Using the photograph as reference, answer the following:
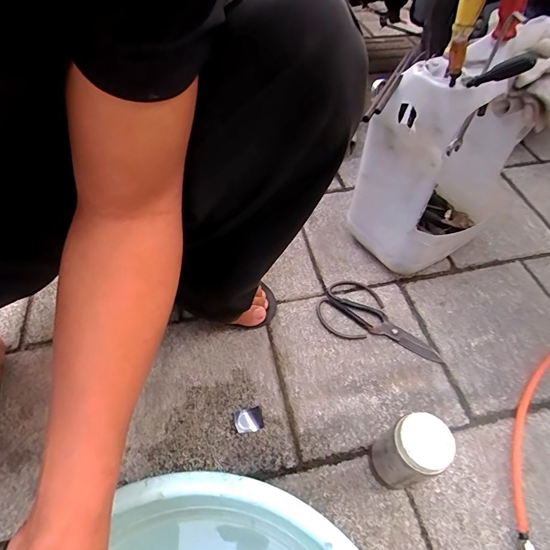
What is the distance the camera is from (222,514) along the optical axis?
34.5 cm

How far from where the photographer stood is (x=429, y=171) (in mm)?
436

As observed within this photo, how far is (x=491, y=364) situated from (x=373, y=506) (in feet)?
0.90

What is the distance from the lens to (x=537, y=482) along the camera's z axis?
43.6 centimetres

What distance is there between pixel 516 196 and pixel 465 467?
0.57m

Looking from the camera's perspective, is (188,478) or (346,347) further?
(346,347)

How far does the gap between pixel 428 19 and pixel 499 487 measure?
3.008 ft

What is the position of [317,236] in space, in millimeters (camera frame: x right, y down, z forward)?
(81, -74, 668)

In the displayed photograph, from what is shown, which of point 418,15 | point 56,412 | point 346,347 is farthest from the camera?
point 418,15

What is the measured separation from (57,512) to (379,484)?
0.36 metres

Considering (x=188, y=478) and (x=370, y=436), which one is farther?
(x=370, y=436)

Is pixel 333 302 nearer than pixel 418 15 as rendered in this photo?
Yes

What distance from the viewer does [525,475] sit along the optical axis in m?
0.44

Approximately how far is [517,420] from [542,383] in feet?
0.24

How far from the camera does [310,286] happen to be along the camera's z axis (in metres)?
0.61

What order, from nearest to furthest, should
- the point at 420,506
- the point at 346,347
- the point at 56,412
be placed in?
the point at 56,412
the point at 420,506
the point at 346,347

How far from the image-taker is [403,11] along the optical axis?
2.934 feet

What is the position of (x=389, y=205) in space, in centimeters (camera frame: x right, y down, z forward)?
(17.4, -10.6, 52.9)

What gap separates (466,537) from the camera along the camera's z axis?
1.329 feet

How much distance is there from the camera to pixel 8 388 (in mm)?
500

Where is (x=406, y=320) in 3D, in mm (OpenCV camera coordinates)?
(213, 75, 564)

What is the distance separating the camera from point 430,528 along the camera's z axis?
410 millimetres

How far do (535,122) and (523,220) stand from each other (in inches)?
13.27
